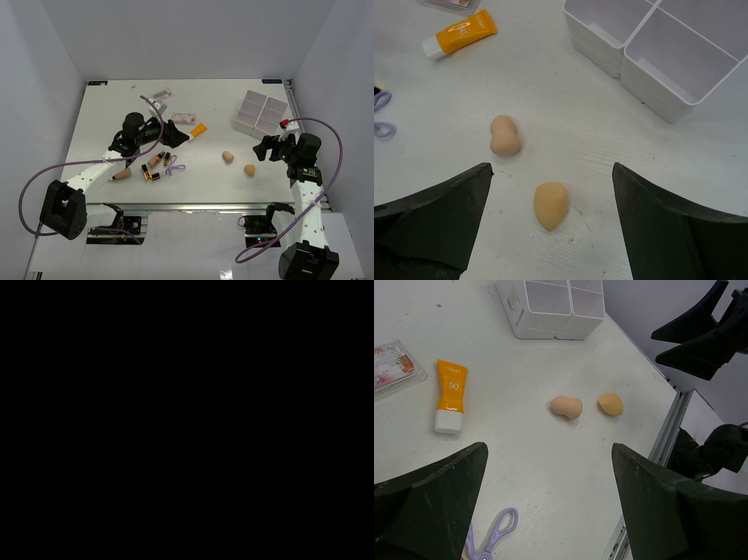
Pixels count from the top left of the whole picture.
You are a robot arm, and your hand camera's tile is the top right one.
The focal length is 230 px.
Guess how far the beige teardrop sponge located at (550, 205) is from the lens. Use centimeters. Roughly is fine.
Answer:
26
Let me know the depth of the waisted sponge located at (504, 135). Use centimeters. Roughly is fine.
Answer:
29
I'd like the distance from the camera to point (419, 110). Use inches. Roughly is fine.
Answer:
14
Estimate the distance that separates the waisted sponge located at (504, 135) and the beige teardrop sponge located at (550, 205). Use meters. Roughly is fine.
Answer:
0.10
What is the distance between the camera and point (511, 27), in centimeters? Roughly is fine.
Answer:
36
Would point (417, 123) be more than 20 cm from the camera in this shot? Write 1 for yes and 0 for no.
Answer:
1
